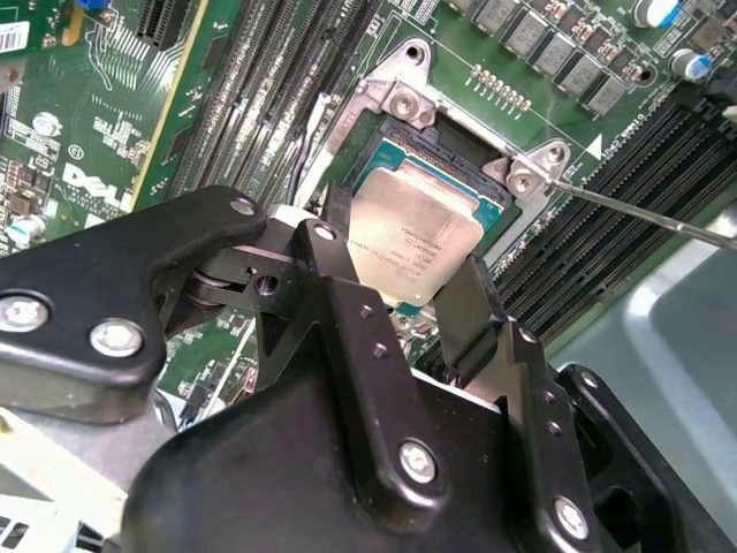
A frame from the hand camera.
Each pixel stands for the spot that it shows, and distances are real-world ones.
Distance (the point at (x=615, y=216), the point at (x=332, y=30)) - 11.1 cm
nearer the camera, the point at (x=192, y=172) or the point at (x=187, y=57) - the point at (x=187, y=57)
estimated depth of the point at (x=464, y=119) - 13.9 cm
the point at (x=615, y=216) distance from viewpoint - 15.6 cm
